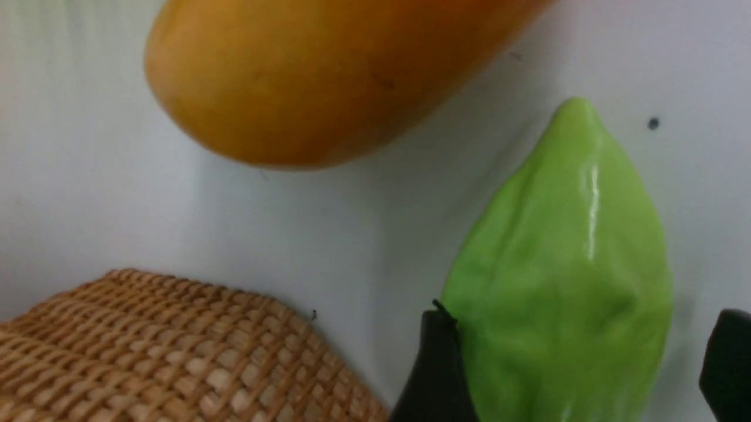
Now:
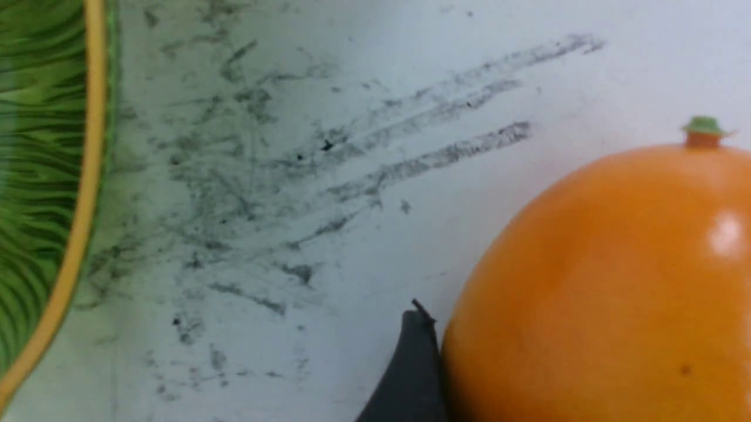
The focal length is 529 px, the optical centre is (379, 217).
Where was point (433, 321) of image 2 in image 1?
on the gripper
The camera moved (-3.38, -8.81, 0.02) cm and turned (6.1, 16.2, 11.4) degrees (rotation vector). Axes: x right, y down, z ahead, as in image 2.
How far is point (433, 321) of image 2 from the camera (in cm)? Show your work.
Match in image 1: it moves with the camera, so can't triangulate
Depth by eye ≈ 10.9 cm
